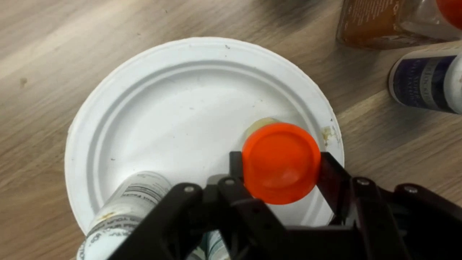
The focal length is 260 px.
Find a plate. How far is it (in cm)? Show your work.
Pixel: (166, 116)
Opposite edges: (65, 154), (317, 87)
Apparent size = √((317 - 65)² + (154 - 87)²) = 261 px
Actual size ≈ 19.3 cm
Distance = focal length · actual size / apparent size = 260 · 19.3 / 261 = 19.2 cm
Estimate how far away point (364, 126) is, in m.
0.232
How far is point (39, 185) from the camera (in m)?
0.218
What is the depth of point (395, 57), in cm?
22.2
